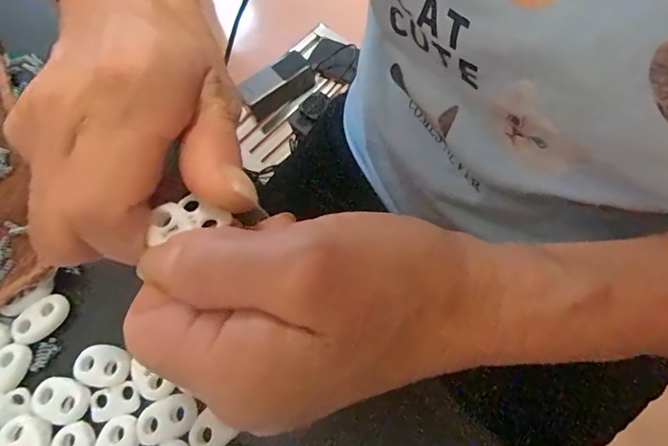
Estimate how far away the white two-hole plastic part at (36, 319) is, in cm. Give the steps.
Endpoints: (11, 338), (68, 300)
Real span ≈ 2.9 cm
Apparent span = √((68 - 11)² + (338 - 300)²) = 69 px
Focal length ≈ 430 px
Distance = focal length × real span / apparent span = 430 × 2.9 / 69 = 18.1 cm
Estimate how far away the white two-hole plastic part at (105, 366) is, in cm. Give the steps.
Endpoints: (72, 367), (130, 367)
Real span ≈ 2.4 cm
Apparent span = 130 - 72 = 58 px
Distance = focal length × real span / apparent span = 430 × 2.4 / 58 = 17.8 cm
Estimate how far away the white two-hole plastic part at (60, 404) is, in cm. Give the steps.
Endpoints: (30, 401), (89, 401)
Real span ≈ 2.3 cm
Apparent span = 89 - 30 = 59 px
Distance = focal length × real span / apparent span = 430 × 2.3 / 59 = 16.8 cm
